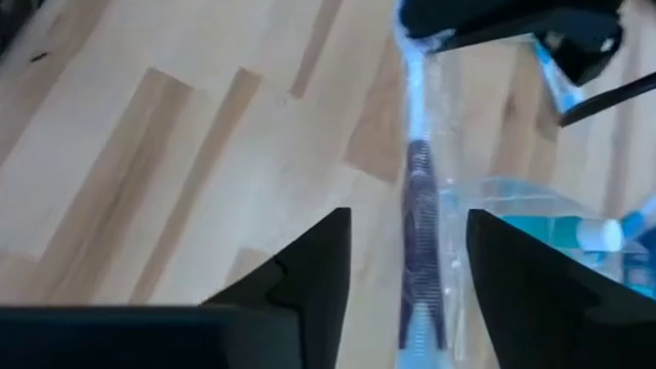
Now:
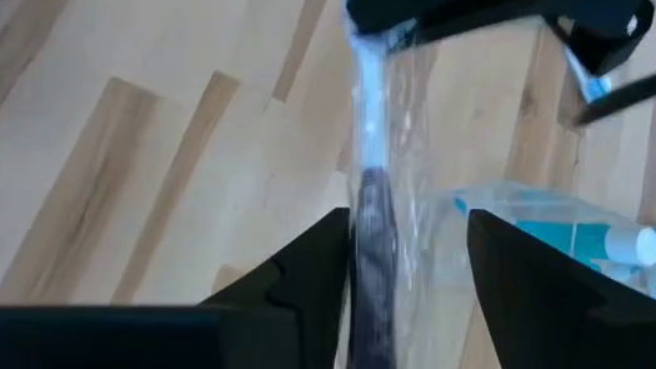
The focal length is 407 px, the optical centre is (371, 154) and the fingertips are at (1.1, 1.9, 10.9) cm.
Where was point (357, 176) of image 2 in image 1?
[404, 147]
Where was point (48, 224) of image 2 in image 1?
[87, 201]
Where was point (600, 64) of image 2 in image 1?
[580, 75]
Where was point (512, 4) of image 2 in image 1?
[522, 22]
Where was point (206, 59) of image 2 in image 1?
[233, 55]
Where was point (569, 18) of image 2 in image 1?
[556, 36]
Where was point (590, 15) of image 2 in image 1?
[578, 33]
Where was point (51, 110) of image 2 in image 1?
[95, 95]
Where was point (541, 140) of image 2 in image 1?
[522, 143]
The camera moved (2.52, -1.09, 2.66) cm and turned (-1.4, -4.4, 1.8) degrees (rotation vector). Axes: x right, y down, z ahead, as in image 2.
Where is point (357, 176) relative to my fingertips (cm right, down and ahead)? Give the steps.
Match in image 1: (404, 147)
Lens distortion: small
Without the rotation = (404, 147) rotated by (1.4, 4.4, -1.8) degrees = (435, 135)
Parallax in x = 435 - 357 = 78 px
Pixels from centre = 435 - 371 = 64 px
Depth = (focal length * move right - pixels from centre * move ahead) / parallax = (407 * 2.52 - 64 * 2.66) / 78 = (1025.64 - 170.24) / 78 = 855.4 / 78 = 11.0 cm
Right of the camera = (x - centre x) * depth / focal length = (357 - 371) * 11.0 / 407 = -0.4 cm
Down from the camera = (y - centre y) * depth / focal length = (176 - 154) * 11.0 / 407 = 0.6 cm
From the fingertips = (right, down, depth) - fingertips = (-0.4, 0.6, 11.0) - (1.1, 1.9, 10.9) = (-1.5, -1.3, 0.1) cm
Between the fingers? maybe
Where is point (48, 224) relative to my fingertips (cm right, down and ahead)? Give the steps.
Match in image 1: (87, 201)
Lens distortion: small
Without the rotation = (87, 201) rotated by (1.4, 4.4, -1.8) degrees = (133, 197)
Parallax in x = 133 - 48 = 85 px
Pixels from centre = 133 - 371 = -238 px
Depth = (focal length * move right - pixels from centre * move ahead) / parallax = (407 * 2.52 - (-238) * 2.66) / 85 = (1025.64 - (-633.08)) / 85 = 1658.72 / 85 = 19.5 cm
Right of the camera: about -15.7 cm
Down from the camera: about 3.4 cm
From the fingertips = (right, down, depth) - fingertips = (-15.7, 3.4, 19.5) - (1.1, 1.9, 10.9) = (-16.8, 1.5, 8.6) cm
Between the fingers? no
